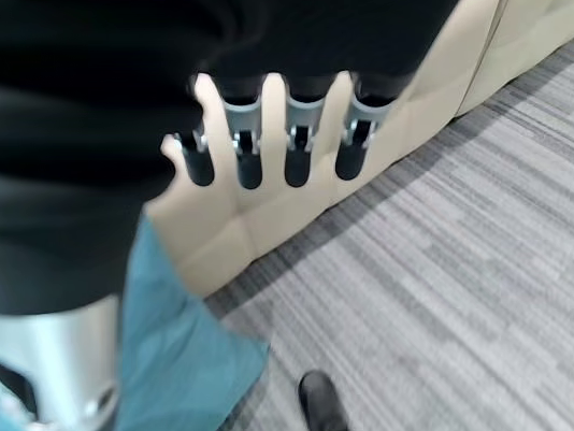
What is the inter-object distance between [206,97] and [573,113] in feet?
3.141

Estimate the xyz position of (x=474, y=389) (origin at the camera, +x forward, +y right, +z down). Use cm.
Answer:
(57.2, 32.0, 29.8)

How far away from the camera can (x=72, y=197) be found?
0.177 ft

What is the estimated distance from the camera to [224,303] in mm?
689

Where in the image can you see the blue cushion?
(166,368)

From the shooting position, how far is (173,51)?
0.054 metres

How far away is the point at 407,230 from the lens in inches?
29.51

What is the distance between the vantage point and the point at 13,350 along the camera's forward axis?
0.197 ft

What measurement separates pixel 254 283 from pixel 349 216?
265 millimetres

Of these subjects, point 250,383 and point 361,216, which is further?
point 361,216

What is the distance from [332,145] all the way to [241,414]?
486 mm

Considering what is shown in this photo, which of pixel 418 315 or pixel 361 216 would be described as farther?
pixel 361 216

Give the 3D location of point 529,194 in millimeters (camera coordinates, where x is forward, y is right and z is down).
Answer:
(778, 539, -46)

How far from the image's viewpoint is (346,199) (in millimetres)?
808

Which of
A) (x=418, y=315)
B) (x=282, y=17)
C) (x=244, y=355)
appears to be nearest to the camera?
(x=282, y=17)

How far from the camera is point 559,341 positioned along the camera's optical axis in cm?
60.3

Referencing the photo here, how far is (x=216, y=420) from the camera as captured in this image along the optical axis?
0.475 m

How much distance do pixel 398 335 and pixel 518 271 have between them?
281mm
